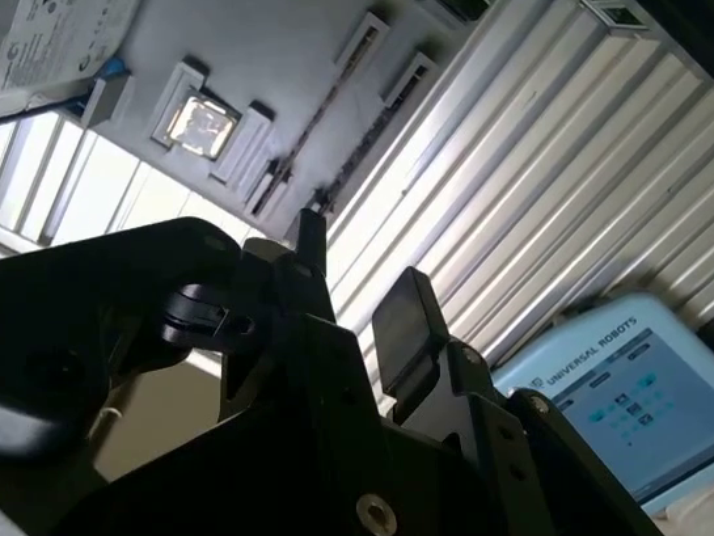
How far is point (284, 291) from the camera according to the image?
10.4 centimetres

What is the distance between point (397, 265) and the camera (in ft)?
1.290

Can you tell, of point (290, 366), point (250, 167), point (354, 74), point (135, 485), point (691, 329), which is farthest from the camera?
point (691, 329)

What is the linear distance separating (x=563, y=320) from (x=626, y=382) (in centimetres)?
7.7

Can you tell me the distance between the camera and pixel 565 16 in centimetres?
32.0

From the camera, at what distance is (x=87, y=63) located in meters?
0.276

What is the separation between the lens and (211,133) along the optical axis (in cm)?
33.0

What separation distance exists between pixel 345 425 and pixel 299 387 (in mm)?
11

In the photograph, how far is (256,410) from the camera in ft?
0.263

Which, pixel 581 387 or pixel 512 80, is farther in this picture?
pixel 581 387

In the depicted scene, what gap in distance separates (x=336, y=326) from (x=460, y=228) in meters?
0.300

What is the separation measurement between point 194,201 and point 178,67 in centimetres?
9.2

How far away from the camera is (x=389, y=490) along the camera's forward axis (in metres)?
0.066

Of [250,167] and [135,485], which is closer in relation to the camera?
[135,485]

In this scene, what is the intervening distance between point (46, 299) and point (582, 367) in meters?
0.401

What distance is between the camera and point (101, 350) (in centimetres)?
7.0

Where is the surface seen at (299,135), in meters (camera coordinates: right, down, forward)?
(-0.038, -0.086, 0.339)

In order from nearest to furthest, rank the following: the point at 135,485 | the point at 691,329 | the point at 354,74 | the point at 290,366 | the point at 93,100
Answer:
the point at 135,485 → the point at 290,366 → the point at 93,100 → the point at 354,74 → the point at 691,329

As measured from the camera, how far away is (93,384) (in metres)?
0.066

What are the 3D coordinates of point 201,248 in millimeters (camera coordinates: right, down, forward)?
(-31, -4, 101)

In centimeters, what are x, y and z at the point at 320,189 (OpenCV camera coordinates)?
(-2.5, -5.3, 35.4)

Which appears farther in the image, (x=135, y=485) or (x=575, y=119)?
(x=575, y=119)

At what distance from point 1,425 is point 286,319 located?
0.048 meters
